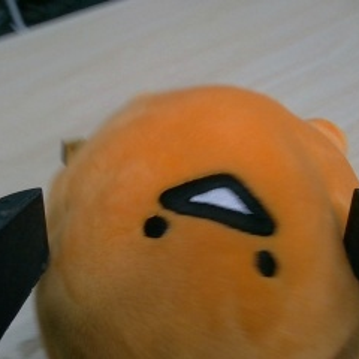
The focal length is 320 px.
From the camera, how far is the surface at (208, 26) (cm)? 35.6
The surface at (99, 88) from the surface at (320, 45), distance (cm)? 22.1
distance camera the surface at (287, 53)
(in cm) 31.8
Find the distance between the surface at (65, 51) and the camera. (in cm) 32.8
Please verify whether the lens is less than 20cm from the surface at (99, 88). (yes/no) no
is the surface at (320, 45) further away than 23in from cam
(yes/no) no
